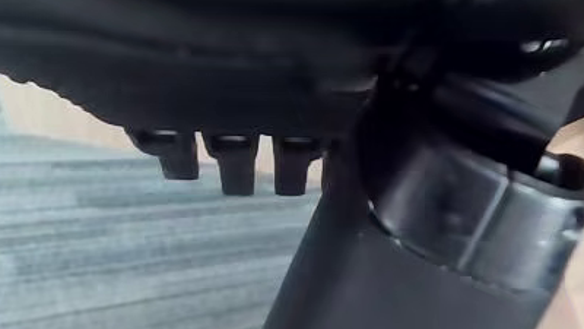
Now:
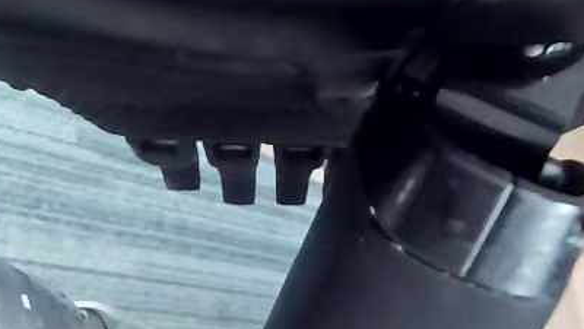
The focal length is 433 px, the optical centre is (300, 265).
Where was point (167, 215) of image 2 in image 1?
[165, 241]
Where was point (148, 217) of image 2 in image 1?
[151, 247]
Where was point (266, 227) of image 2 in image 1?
[249, 223]
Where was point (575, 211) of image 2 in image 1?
on the gripper
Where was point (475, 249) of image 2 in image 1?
moved
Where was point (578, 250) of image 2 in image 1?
on the gripper
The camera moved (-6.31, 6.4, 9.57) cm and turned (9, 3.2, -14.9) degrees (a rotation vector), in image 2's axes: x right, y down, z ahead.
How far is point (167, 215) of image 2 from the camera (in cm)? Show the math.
Match in image 1: (165, 241)
Lens distortion: small
Without the rotation = (165, 241) rotated by (-9, -3.2, 14.9) degrees = (141, 271)
Disparity in y = 271 - 215 = 56 px
Pixels from centre = 271 - 265 = 6 px
Depth = (focal length * move down - pixels from centre * move ahead) / disparity = (433 * 6.4 - 6 * 9.57) / 56 = (2771.2 - 57.42) / 56 = 2713.78 / 56 = 48.5 cm
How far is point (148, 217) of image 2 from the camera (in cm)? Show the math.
Match in image 1: (151, 247)
Lens distortion: small
Without the rotation = (151, 247) rotated by (-9, -3.2, 14.9) degrees = (125, 273)
Disparity in y = 273 - 217 = 56 px
Pixels from centre = 273 - 265 = 8 px
Depth = (focal length * move down - pixels from centre * move ahead) / disparity = (433 * 6.4 - 8 * 9.57) / 56 = (2771.2 - 76.56) / 56 = 2694.64 / 56 = 48.1 cm
